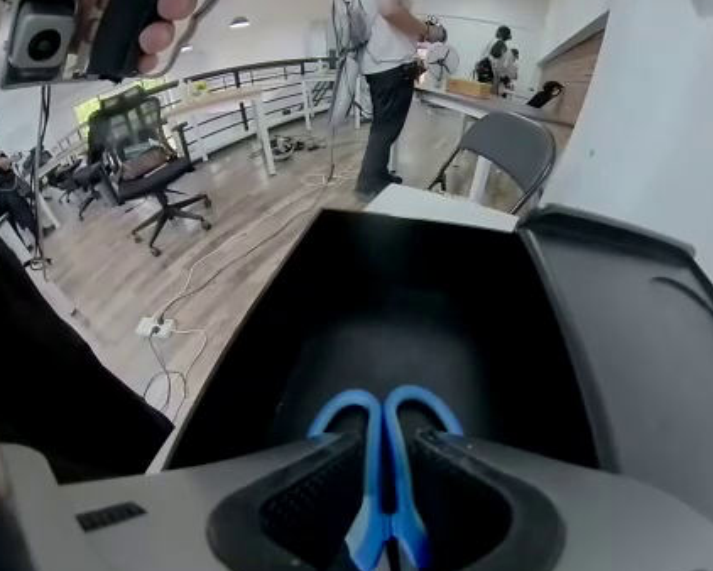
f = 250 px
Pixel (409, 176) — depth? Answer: 2208 millimetres.
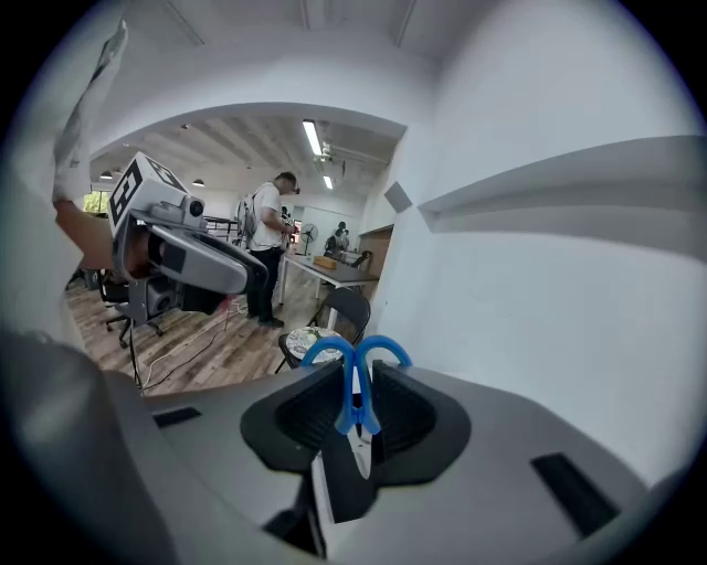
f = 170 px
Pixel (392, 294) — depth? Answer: 1207 millimetres.
